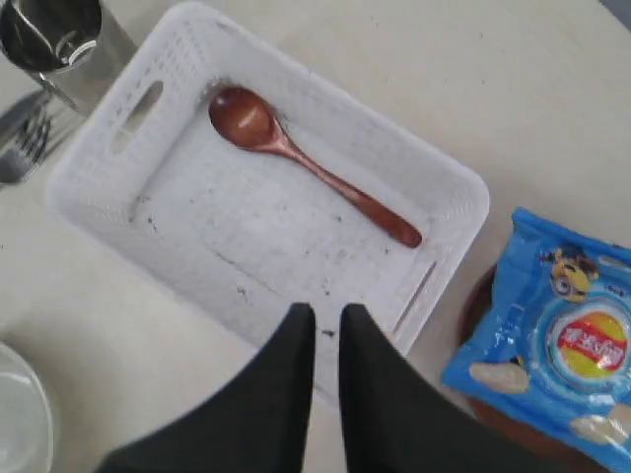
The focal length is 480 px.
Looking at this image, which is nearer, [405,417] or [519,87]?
[405,417]

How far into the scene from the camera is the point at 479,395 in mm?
314

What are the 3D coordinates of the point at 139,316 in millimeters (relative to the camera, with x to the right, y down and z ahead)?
(-125, 71, 349)

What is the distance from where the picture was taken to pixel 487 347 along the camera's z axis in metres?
0.308

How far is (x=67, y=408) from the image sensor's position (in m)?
0.341

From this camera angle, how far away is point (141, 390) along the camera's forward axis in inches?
13.47

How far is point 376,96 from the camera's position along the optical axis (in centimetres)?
36.9

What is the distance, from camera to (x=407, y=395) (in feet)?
0.254

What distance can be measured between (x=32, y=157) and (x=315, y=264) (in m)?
0.226

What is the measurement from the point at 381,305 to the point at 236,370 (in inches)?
4.41

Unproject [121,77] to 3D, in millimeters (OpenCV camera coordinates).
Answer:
(-112, -81, 284)

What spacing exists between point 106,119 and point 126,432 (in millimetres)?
212

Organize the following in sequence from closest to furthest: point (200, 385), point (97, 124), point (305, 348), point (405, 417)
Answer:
point (405, 417), point (305, 348), point (97, 124), point (200, 385)

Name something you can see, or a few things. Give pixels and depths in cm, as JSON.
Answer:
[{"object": "spoon", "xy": [244, 118], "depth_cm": 34.5}]

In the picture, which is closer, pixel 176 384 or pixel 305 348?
pixel 305 348

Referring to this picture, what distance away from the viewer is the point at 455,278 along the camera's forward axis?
1.147 ft

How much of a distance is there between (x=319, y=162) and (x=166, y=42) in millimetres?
130

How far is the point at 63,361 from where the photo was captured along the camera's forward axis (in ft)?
1.135
